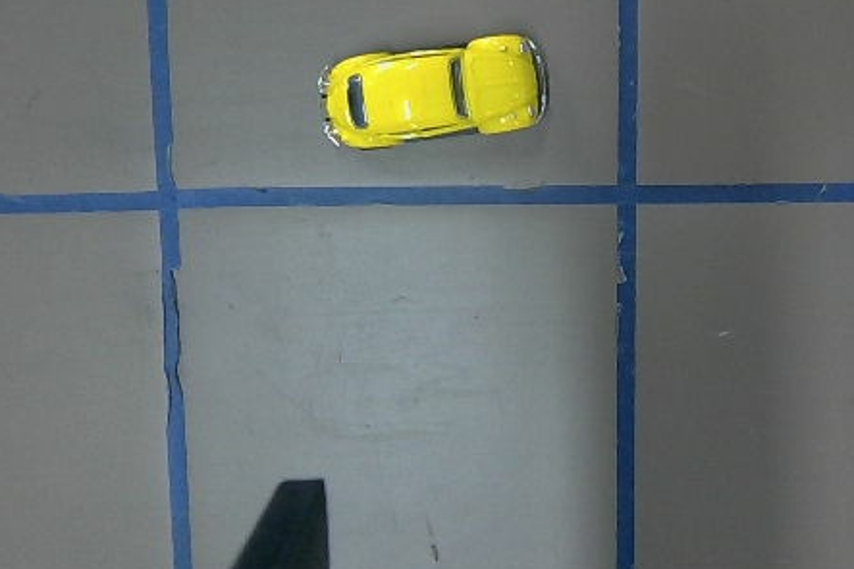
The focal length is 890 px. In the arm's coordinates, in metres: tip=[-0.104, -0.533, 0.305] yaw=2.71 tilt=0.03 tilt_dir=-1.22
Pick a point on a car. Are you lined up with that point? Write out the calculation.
Car: pixel (486, 85)
Going straight down, the gripper lands at: (562, 242)
Gap right in the picture ≈ -0.037 m
Gap up in the picture ≈ 0.081 m
Picture right, in the arm's axes = (cos(yaw), sin(yaw)) = (cos(2.71), sin(2.71)) = (-0.908, 0.418)
Picture up, in the arm's axes = (-sin(yaw), cos(yaw)) = (-0.418, -0.908)
Move = gap right × picture right + gap up × picture up = -0.037 × (-0.908, 0.418) + 0.081 × (-0.418, -0.908) = (0.000, -0.089) m
Target = tip + move = (-0.104, -0.533) + (0.000, -0.089) = (-0.104, -0.622) m
Distance to move = √(0.000² + (-0.089)²) = 0.089 m
Lined up (within 0.02 m)? 0.089 ≥ 0.02, so no
